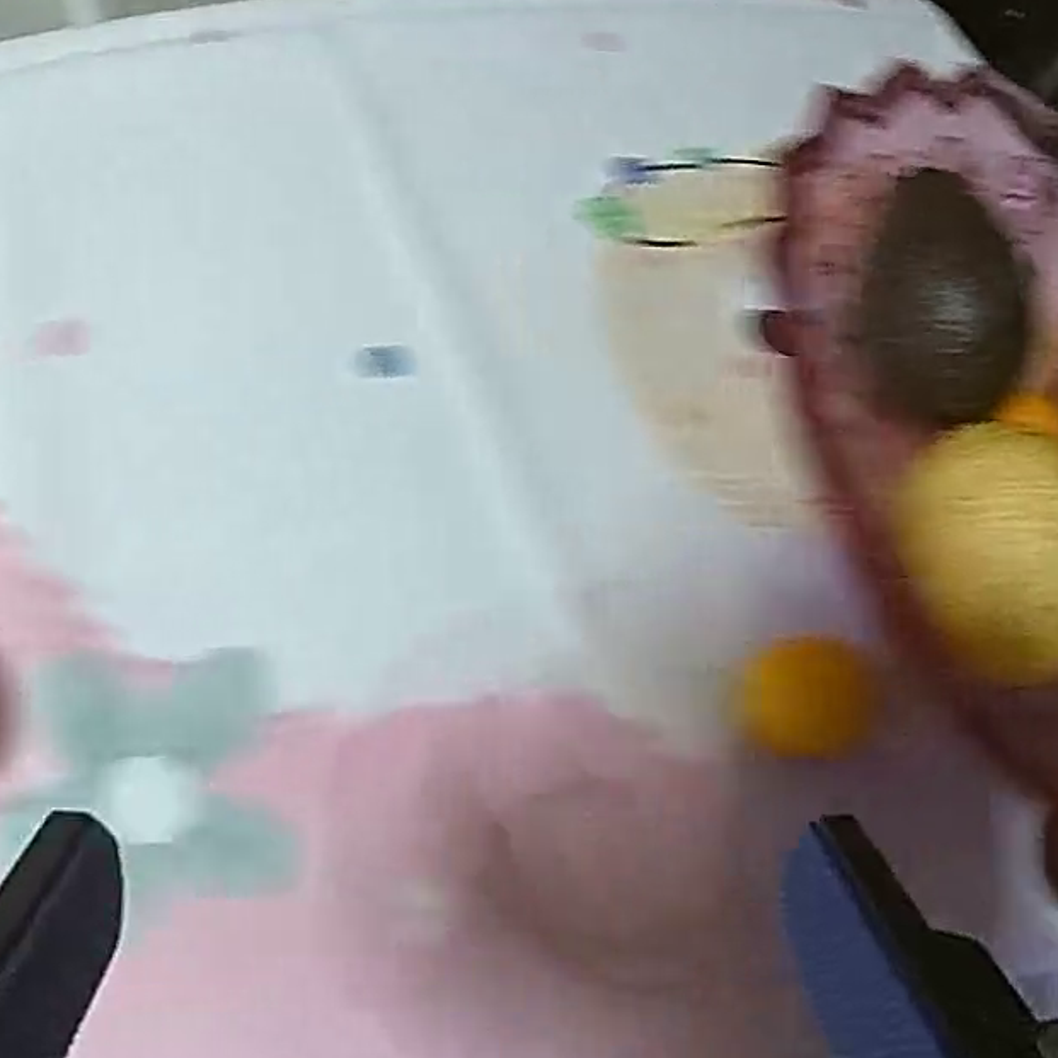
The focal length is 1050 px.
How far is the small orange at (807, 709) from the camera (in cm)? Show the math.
True size ≈ 3.1 cm
Edges: (807, 634), (807, 759)
Size in pixels = 759 - 634 = 125 px
Depth = focal length * true size / size in pixels = 1050 * 3.1 / 125 = 26.0 cm
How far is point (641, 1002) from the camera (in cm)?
23.6
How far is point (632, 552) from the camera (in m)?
0.281
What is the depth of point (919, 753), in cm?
27.4
